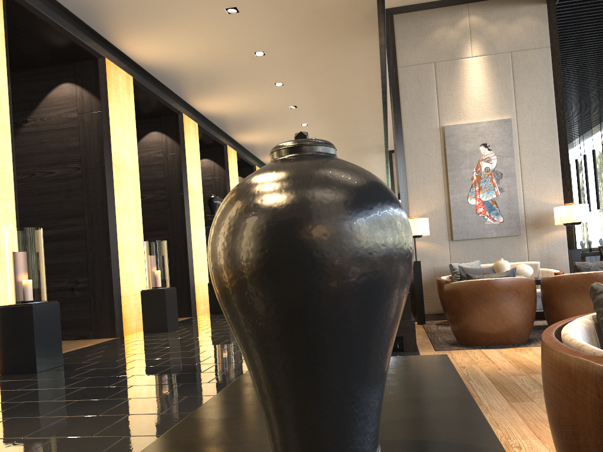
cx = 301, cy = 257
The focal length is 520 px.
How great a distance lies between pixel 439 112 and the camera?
6841 millimetres

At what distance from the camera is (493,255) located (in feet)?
22.0

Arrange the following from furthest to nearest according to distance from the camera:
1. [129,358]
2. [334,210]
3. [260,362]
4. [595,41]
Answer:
1. [595,41]
2. [129,358]
3. [260,362]
4. [334,210]

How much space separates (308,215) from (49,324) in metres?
5.18

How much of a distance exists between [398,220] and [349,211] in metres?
0.09

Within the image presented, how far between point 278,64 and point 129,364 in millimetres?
6113

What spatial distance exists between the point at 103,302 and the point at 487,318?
5.49 m

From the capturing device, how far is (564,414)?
127cm

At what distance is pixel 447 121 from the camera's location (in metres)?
6.82

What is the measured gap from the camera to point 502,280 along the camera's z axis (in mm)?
4404

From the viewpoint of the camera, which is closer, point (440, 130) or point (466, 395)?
point (466, 395)

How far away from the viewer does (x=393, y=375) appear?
1.31 meters

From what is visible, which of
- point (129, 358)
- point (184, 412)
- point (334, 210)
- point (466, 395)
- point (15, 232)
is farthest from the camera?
point (129, 358)

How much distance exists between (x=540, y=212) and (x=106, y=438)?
5.83m

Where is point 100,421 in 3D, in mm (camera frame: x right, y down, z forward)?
(-1173, 958, 3040)

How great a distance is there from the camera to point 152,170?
35.0ft

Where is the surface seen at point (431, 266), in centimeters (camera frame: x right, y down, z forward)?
(171, 12, 684)

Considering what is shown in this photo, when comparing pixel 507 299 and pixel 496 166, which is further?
pixel 496 166

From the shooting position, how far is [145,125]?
1071 cm

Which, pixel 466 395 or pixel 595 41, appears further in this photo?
pixel 595 41

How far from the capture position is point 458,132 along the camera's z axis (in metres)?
6.76

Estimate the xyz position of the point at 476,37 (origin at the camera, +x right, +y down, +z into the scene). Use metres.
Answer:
(2.28, -2.85, 6.77)

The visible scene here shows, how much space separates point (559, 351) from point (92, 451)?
2.15 metres
